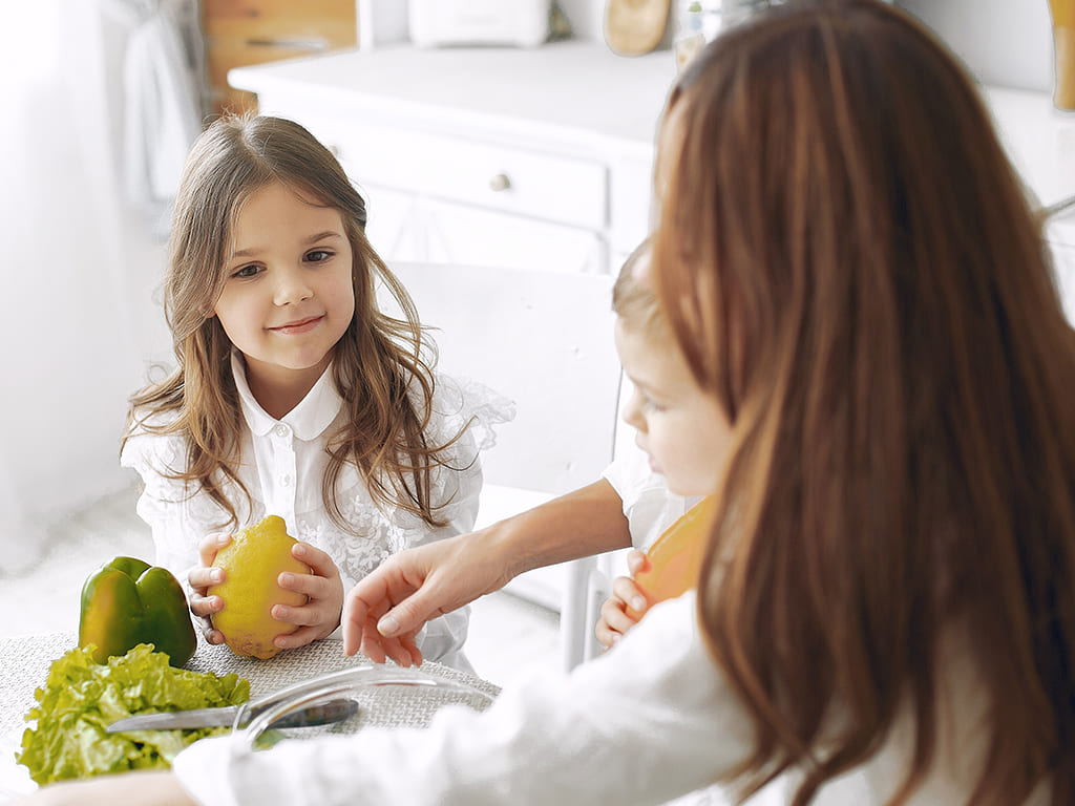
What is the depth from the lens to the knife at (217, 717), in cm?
66.9
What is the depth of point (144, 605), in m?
0.806
